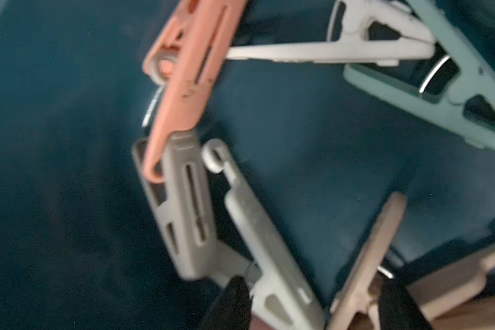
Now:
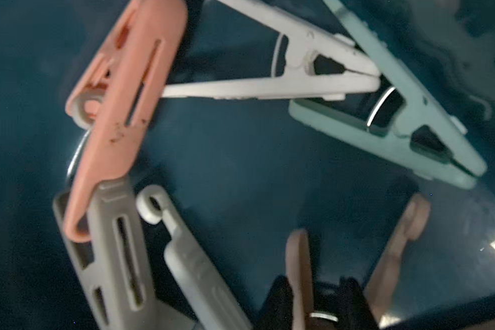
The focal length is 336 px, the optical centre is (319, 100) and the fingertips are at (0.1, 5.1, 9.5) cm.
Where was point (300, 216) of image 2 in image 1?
[350, 174]
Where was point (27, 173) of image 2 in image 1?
[111, 120]
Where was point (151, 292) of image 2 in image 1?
[213, 231]
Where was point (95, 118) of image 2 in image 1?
[169, 76]
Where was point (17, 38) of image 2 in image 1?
[107, 2]
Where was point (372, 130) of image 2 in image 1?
[424, 96]
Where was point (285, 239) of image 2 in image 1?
[335, 194]
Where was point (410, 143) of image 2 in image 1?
[463, 111]
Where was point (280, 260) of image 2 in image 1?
[330, 214]
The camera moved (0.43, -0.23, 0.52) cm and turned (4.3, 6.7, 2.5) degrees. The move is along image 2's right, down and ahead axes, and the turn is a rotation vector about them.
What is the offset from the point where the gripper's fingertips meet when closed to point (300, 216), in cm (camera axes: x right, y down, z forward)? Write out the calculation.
Same point in image 1: (350, 174)
Lens distortion: small, but non-square pixels can throw off triangulation
Depth by eye ≈ 11.4 cm
Right of the camera ≈ -0.7 cm
Down from the camera ≈ 3.7 cm
From the fingertips = (right, down, depth) - fingertips = (-0.7, 3.7, 11.4) - (0.1, 5.1, 9.5) = (-0.8, -1.4, 1.9) cm
If I closed now, would that point be between the fingertips? no
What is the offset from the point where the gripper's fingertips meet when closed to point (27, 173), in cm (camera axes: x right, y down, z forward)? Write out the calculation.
Same point in image 1: (111, 120)
Lens distortion: small
Without the rotation = (111, 120) rotated by (-4.3, -6.7, -2.5) degrees = (52, 159)
Disparity in x = 52 - 27 = 25 px
Pixels from centre = 52 - 319 = -267 px
Depth = (focal length × move right - pixels from centre × move ahead) / disparity = (336 × 0.43 - (-267) × 0.52) / 25 = (144.48 - (-138.84)) / 25 = 283.32 / 25 = 11.3 cm
Right of the camera ≈ -9.8 cm
Down from the camera ≈ 2.3 cm
From the fingertips = (right, down, depth) - fingertips = (-9.8, 2.3, 11.3) - (0.1, 5.1, 9.5) = (-9.9, -2.8, 1.8) cm
If I closed now, would that point be between the fingertips? no
